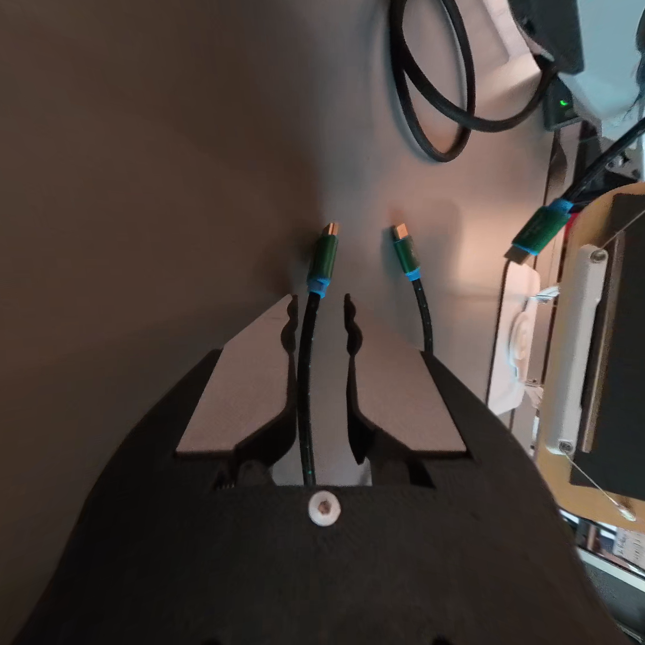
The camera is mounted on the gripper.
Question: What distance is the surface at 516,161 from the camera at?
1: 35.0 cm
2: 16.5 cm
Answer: 1

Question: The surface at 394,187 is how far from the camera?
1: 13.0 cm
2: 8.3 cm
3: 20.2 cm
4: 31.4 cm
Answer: 3

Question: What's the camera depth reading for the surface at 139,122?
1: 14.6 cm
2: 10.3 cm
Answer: 2

